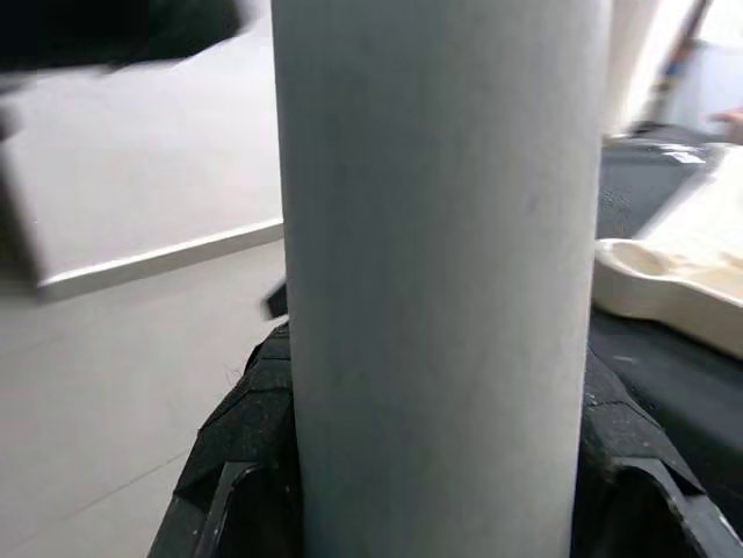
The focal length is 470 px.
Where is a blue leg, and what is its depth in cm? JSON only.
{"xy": [441, 279], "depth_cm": 5.2}
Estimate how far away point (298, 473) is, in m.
0.063
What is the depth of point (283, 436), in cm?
6.3
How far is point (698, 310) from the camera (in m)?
0.340
